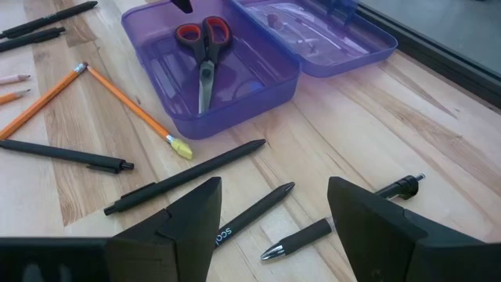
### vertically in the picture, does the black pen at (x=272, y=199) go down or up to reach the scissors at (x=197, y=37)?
up

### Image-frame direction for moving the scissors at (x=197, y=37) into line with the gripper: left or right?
right

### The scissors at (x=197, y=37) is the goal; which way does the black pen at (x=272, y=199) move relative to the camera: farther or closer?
farther

